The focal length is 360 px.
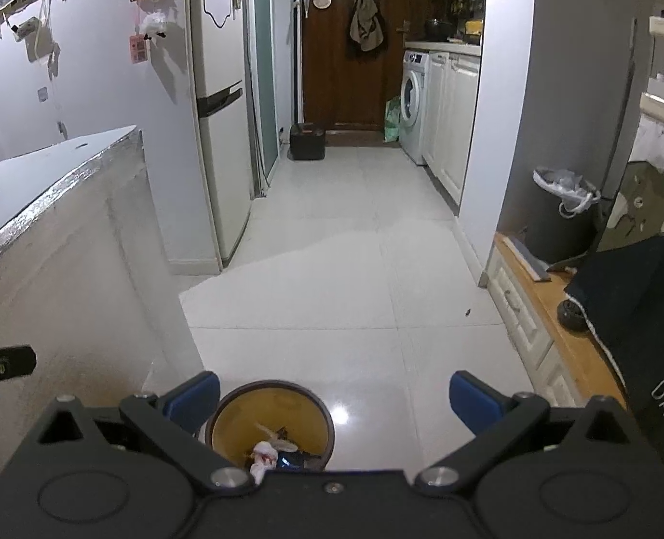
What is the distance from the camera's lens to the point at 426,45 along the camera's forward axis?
1.948 metres

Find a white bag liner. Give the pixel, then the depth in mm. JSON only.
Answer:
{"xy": [564, 214], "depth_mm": 941}

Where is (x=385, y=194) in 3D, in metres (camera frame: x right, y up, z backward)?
(0.311, 0.444, -2.074)

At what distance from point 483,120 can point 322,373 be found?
1.153 meters

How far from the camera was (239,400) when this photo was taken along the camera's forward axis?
2.288 ft

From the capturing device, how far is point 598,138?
93.2cm

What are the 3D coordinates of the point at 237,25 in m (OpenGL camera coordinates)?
(-0.408, 1.061, -1.255)

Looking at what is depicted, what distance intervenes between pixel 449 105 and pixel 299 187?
3.304 feet

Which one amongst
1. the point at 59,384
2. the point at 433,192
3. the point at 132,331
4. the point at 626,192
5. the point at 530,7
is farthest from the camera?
the point at 433,192

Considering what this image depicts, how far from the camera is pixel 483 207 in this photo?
53.50 inches

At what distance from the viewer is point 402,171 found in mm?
2403

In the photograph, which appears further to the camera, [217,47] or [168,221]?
[168,221]

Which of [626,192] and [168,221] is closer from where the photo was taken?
[626,192]

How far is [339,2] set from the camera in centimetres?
241.3

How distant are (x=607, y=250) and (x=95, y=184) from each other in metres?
1.104

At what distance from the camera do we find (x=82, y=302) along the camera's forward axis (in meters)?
0.413

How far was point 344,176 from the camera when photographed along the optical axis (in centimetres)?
229.3

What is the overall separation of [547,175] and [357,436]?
101.4cm
